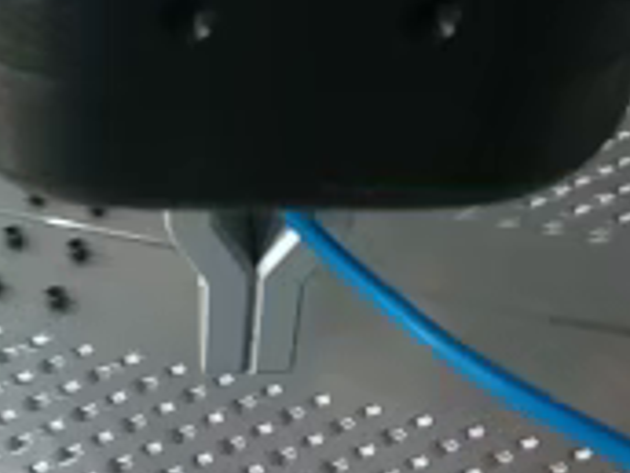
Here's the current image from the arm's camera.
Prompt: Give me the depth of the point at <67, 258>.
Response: About 49 centimeters.

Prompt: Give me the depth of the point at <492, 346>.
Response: About 48 centimeters.

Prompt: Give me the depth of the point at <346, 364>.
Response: About 46 centimeters.

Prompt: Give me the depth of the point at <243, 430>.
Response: About 43 centimeters.

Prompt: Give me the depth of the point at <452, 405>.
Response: About 45 centimeters.

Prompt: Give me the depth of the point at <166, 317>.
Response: About 47 centimeters.

